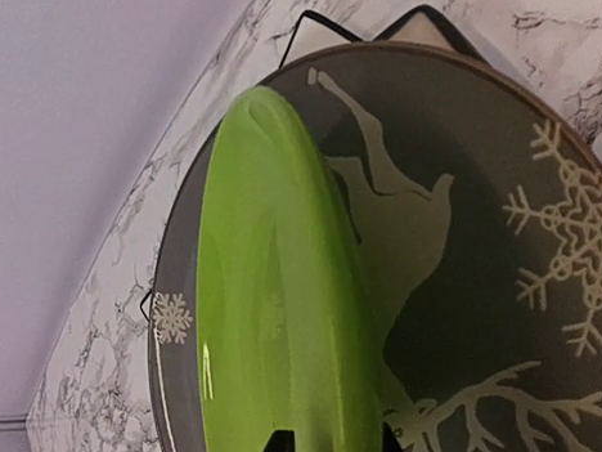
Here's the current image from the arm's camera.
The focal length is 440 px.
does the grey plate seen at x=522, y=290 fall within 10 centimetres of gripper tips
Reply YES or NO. YES
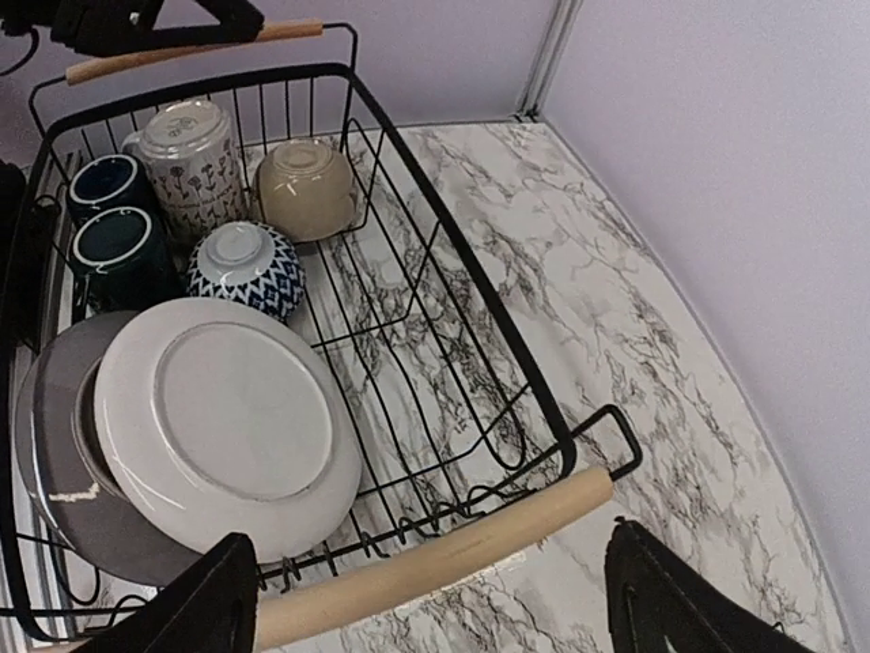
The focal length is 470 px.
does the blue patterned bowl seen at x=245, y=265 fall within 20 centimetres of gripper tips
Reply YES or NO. NO
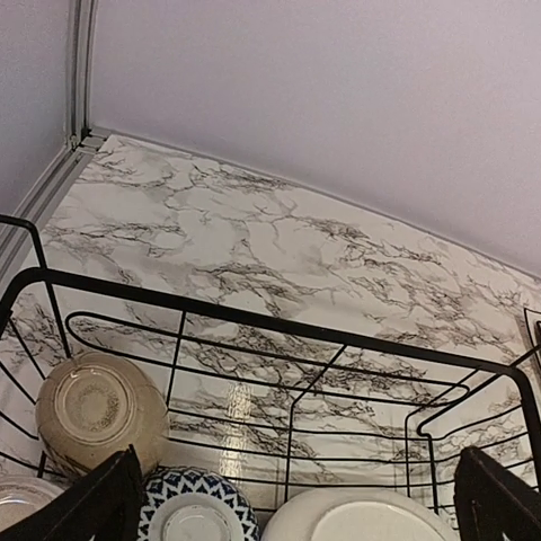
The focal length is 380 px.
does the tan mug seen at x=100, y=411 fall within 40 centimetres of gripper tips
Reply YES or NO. YES
